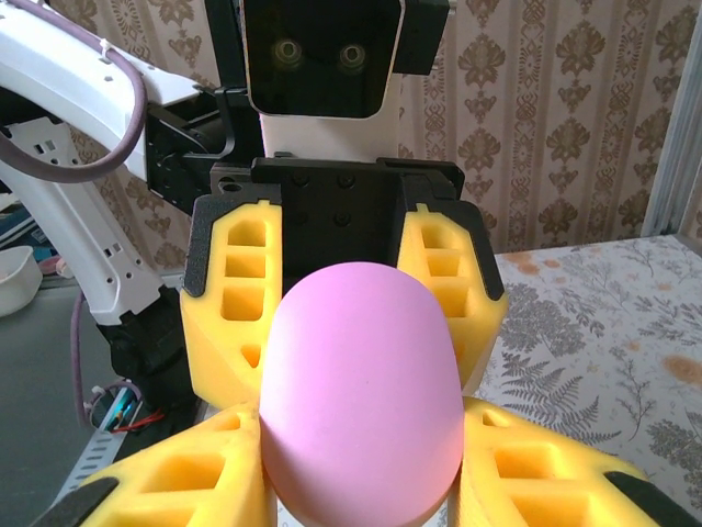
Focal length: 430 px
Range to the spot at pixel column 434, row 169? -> 6.5 in.
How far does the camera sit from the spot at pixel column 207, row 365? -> 4.0 in.
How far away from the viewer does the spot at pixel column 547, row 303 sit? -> 23.3 in.
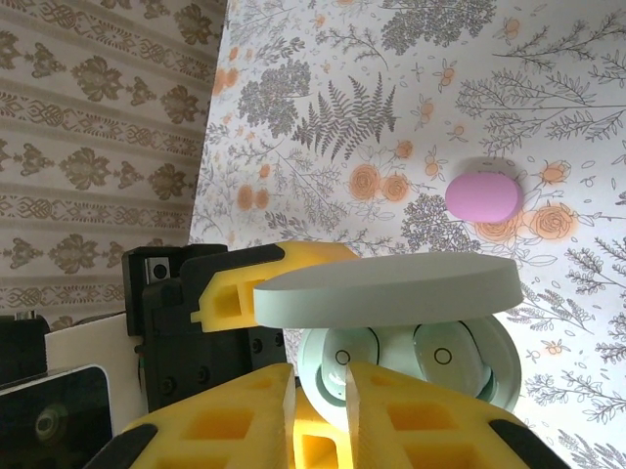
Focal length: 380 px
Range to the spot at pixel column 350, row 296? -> 3.2 in.
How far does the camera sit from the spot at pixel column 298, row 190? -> 19.4 in.
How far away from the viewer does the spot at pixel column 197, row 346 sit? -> 6.2 in.
